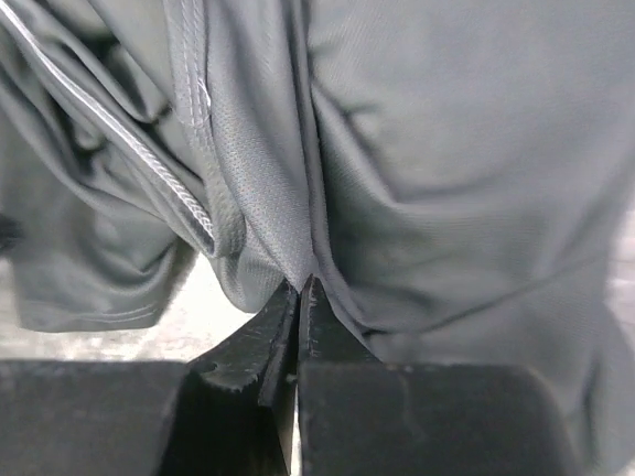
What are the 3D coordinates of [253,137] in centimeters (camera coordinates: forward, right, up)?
(13.2, -2.0, 3.1)

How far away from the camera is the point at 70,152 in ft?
0.63

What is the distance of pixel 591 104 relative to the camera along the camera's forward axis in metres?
0.15

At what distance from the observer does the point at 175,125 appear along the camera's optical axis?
16.9cm

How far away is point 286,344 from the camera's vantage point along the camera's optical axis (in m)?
0.09

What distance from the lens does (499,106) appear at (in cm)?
14.9

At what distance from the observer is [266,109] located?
13.7 cm

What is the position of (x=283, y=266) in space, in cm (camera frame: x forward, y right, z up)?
(13.3, -1.0, -0.9)

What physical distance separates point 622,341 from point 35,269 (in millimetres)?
278

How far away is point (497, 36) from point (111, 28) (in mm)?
133

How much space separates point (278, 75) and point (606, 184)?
0.422 ft

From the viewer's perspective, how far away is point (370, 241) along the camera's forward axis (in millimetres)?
173

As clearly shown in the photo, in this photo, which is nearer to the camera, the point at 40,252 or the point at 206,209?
the point at 206,209

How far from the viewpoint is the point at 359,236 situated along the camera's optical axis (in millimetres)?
173

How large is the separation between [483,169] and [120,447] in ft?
0.49

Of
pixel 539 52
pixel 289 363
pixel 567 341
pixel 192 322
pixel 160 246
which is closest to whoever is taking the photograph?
pixel 289 363

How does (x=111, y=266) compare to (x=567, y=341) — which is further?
(x=111, y=266)

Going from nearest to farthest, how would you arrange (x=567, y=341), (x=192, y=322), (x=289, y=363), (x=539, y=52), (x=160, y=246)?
(x=289, y=363), (x=539, y=52), (x=567, y=341), (x=160, y=246), (x=192, y=322)

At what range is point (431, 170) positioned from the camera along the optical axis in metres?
0.15

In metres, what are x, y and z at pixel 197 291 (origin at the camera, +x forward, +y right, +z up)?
(0.216, -0.060, -0.027)

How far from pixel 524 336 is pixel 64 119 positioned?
0.22m

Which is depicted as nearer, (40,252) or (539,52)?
(539,52)
